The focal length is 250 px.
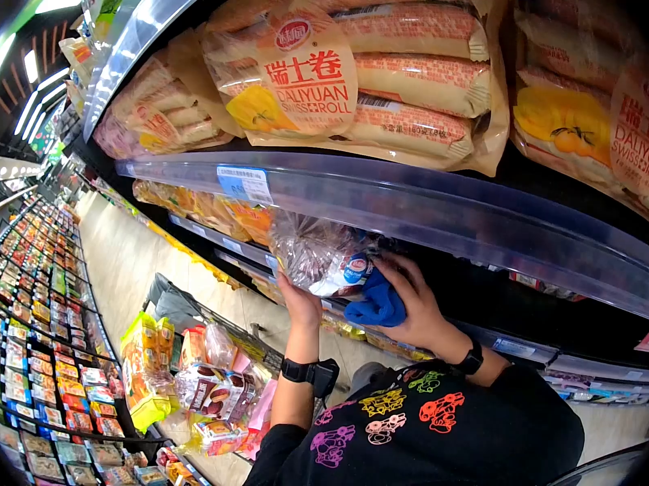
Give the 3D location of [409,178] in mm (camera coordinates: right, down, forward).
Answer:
(50, -38, 137)

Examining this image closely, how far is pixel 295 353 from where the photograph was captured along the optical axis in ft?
1.19

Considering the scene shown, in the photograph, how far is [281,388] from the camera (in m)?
0.36

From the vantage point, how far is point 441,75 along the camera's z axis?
86mm

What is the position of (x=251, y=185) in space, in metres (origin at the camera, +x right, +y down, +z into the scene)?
(-0.067, -0.053, 0.219)

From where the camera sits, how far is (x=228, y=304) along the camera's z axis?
1.80 metres

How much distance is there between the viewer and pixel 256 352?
2.962 feet

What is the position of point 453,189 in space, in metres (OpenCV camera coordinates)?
(0.070, -0.029, 0.121)

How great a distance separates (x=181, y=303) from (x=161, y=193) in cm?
57.1

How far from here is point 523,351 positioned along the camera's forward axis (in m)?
0.29

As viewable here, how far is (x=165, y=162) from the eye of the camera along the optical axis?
0.31 m

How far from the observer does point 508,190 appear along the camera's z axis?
0.338ft

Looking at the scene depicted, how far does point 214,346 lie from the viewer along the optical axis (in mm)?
627
